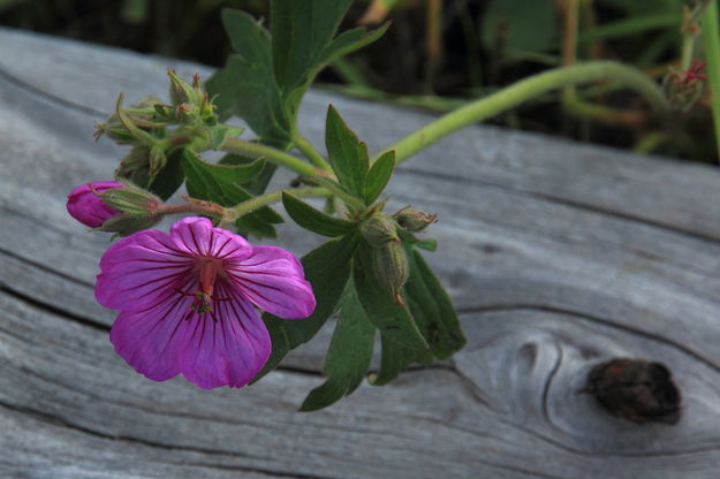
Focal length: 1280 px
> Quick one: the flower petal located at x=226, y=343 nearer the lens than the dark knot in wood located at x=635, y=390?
yes
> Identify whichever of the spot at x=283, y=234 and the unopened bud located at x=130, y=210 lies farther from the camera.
the spot at x=283, y=234
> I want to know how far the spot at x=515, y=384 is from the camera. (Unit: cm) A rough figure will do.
23 cm
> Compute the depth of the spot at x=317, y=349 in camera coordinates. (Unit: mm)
235 mm
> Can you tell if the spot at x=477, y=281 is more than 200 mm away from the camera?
yes
